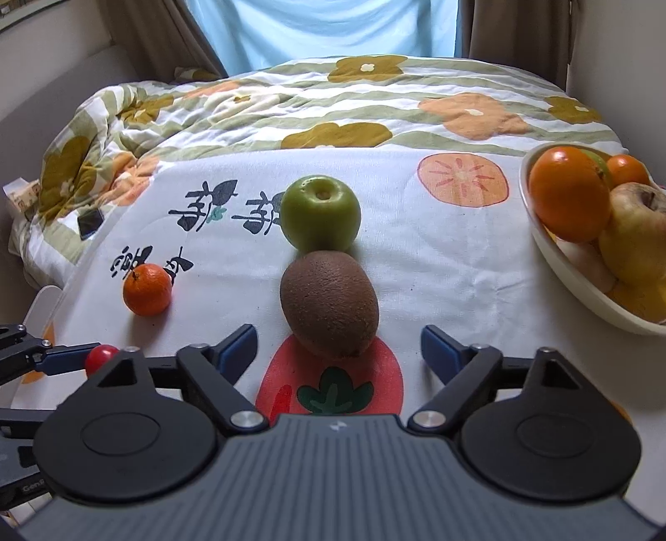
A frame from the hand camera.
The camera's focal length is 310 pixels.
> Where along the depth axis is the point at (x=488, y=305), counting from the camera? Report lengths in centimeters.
About 17.1 cm from the camera.
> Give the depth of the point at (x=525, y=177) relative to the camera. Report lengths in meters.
Somewhere near 0.189 m.
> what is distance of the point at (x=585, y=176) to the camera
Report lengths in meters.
About 0.128 m.
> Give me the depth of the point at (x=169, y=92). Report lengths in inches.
It's about 41.3 in away.
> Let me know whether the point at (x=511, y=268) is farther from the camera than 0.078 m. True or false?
true
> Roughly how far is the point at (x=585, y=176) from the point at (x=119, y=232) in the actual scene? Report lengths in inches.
The distance is about 15.4 in.
